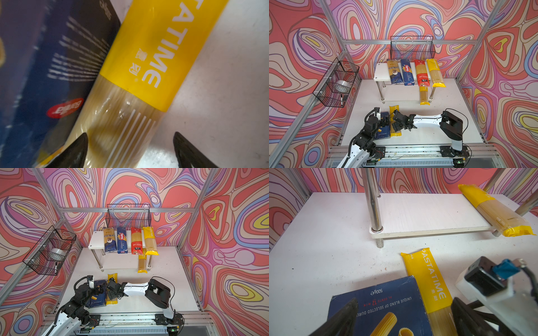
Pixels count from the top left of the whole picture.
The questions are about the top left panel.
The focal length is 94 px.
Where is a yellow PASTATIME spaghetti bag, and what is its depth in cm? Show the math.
Location: (146, 57)
Opposite edges: (107, 56), (175, 94)
Size in the image = sqrt((175 - 107)^2 + (94 - 56)^2) = 78 px
Physical size: about 7.5 cm
Distance = focal length * physical size / size in the image = 94 * 7.5 / 78 = 9.0 cm
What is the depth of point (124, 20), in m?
0.098
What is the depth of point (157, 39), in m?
0.083
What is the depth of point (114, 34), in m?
0.104
